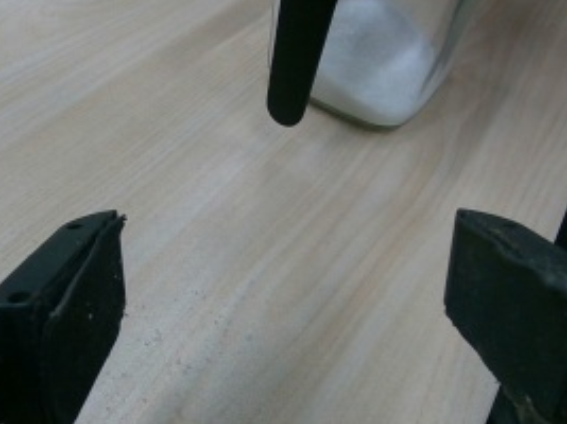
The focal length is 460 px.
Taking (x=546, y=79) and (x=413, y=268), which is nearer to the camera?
(x=413, y=268)

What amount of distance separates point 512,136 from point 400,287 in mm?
100

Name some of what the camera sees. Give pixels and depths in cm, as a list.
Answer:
- jar (385, 49): 17.0 cm

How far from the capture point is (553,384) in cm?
7.3

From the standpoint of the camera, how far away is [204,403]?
127 millimetres

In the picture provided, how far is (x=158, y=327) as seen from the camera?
13.8 centimetres

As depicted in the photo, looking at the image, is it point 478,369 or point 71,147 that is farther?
point 71,147

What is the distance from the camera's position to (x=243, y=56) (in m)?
0.225

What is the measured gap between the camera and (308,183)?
0.180 meters

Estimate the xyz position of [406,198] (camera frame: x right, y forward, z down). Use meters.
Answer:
(0.047, 0.181, -0.005)

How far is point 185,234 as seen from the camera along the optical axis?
16.0 centimetres

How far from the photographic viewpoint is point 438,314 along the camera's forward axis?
0.153 meters

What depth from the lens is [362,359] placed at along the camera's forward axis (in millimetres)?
141

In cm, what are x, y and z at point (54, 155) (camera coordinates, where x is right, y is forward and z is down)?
(-9.0, 17.3, -2.2)

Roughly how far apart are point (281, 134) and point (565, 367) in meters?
0.143

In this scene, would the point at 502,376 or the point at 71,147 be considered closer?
the point at 502,376

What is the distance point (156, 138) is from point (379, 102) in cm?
9.2
